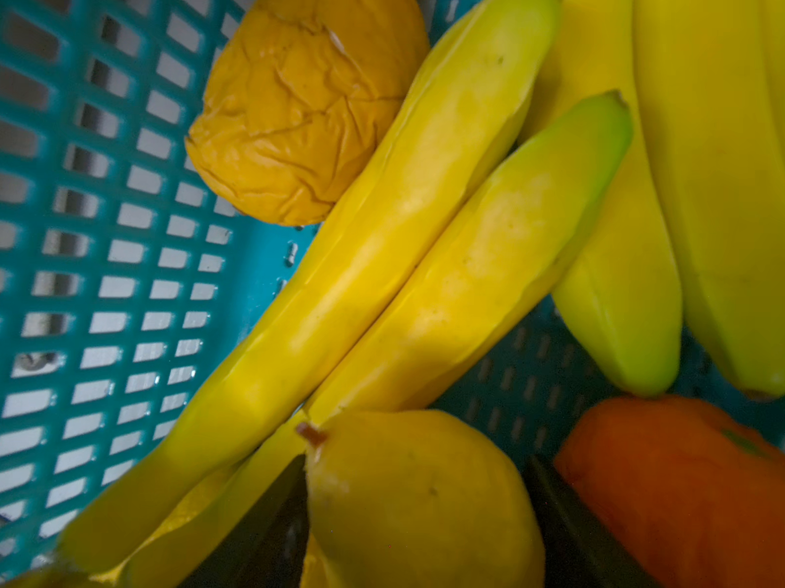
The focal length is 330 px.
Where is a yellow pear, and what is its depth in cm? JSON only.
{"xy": [422, 502], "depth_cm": 6.3}
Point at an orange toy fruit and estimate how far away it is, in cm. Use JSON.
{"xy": [703, 498], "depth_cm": 6.9}
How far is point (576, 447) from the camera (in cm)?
9.3
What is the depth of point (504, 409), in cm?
12.9
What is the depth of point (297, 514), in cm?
8.2
